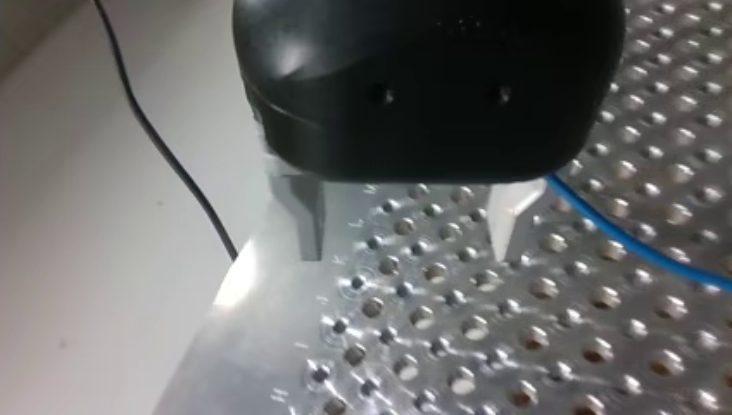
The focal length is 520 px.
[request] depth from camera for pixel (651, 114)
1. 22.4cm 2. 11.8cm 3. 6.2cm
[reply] 1
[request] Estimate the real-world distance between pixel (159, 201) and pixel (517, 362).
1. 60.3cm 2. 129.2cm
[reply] 2
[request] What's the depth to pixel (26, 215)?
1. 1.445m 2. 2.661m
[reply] 1
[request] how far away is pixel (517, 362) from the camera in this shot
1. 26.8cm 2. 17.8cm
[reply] 2
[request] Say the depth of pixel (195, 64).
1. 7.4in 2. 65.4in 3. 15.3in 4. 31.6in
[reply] 2
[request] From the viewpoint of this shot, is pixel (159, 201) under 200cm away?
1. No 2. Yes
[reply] 2
